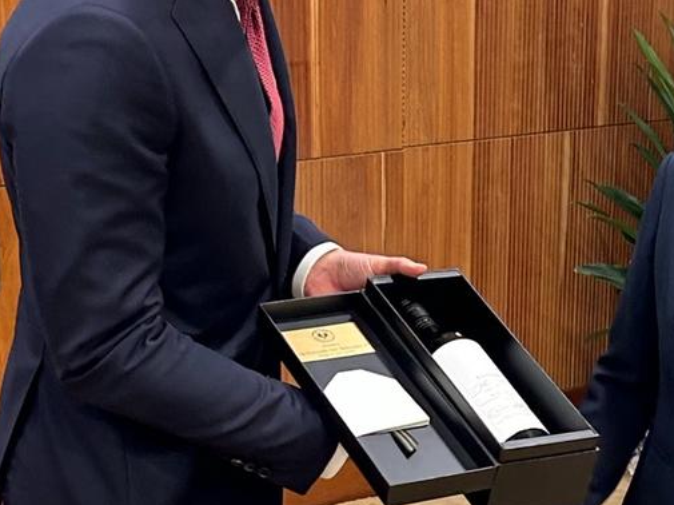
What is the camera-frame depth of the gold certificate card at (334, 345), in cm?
187.9
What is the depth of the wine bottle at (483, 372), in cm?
181.2
